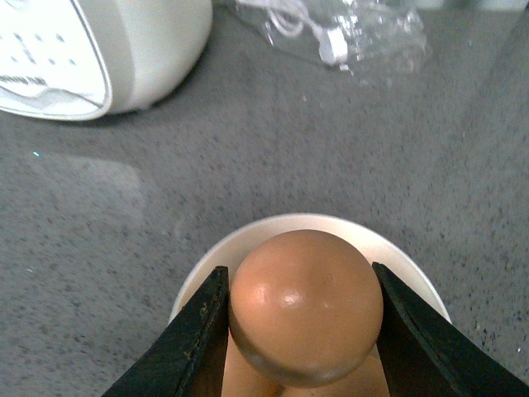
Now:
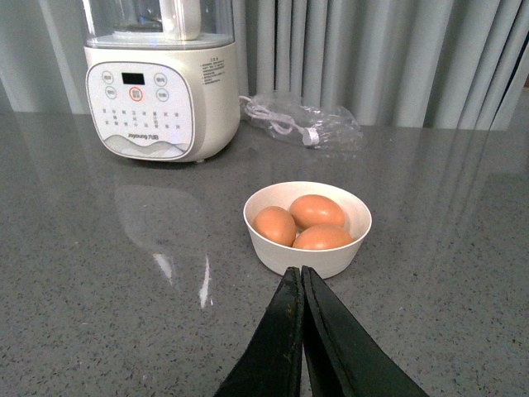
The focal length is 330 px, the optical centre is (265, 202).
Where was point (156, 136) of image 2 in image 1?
[41, 80]
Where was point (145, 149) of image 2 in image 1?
[33, 101]
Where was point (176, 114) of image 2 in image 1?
[59, 38]
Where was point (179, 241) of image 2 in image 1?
[75, 327]
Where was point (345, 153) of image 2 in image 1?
[392, 78]
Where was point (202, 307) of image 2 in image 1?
out of view
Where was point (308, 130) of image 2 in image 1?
[330, 35]
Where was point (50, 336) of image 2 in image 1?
out of view
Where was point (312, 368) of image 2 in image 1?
on the gripper
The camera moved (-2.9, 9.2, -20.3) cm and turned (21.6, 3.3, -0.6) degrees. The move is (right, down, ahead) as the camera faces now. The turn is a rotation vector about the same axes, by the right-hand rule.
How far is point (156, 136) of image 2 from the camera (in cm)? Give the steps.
Match in image 1: (41, 80)
Lens distortion: small
Corrected for the turn = (41, 80) rotated by (-21.6, -3.3, 0.6) degrees = (29, 205)
Parallax in x = 29 − 156 = -127 px
Pixels from centre = 29 − 265 = -236 px
Depth = (focal length × move right − pixels from centre × move ahead) ÷ parallax = (330 × (-2.9) − (-236) × (-20.3)) ÷ (-127) = (-957 − 4790.8) ÷ (-127) = -5747.8 ÷ (-127) = 45.3 cm
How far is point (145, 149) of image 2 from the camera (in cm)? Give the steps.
Match in image 1: (33, 101)
Lens distortion: small
Corrected for the turn = (33, 101) rotated by (-21.6, -3.3, 0.6) degrees = (15, 224)
Parallax in x = 15 − 145 = -130 px
Pixels from centre = 15 − 265 = -250 px
Depth = (focal length × move right − pixels from centre × move ahead) ÷ parallax = (330 × (-2.9) − (-250) × (-20.3)) ÷ (-130) = (-957 − 5075) ÷ (-130) = -6032 ÷ (-130) = 46.4 cm
